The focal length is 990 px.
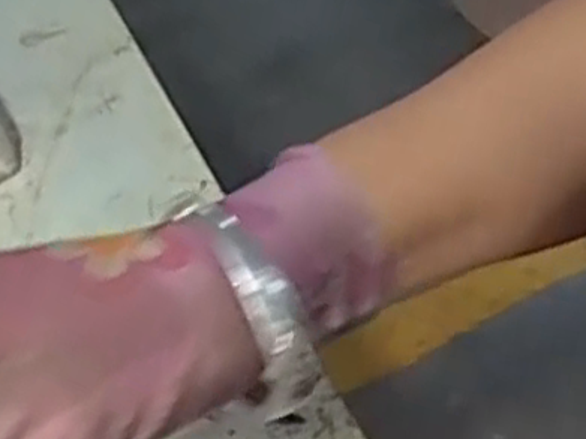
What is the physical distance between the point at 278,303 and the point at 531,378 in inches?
49.29

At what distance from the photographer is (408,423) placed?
1.407 meters

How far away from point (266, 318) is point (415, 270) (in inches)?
2.65

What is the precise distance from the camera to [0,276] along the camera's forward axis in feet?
0.774

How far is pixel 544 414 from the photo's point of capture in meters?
1.414

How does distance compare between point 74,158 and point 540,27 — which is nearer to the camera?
point 540,27

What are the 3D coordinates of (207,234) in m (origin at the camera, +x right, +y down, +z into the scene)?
(-0.021, 0.004, 0.255)

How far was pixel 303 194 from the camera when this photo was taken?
10.45 inches

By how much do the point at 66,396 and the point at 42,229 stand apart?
49.6 centimetres

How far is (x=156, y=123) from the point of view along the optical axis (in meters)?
0.740

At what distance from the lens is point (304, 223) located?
0.263 meters

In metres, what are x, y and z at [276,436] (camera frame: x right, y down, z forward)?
(-0.008, 0.117, 0.546)

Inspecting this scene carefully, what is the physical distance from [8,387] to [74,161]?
53.0cm

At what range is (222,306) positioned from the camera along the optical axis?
0.243m

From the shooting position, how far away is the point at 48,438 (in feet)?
0.709

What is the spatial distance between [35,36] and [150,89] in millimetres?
152

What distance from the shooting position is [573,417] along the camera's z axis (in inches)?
55.46

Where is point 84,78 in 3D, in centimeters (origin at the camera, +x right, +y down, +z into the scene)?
(-16.6, -11.4, 82.2)

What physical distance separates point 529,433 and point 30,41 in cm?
90.3
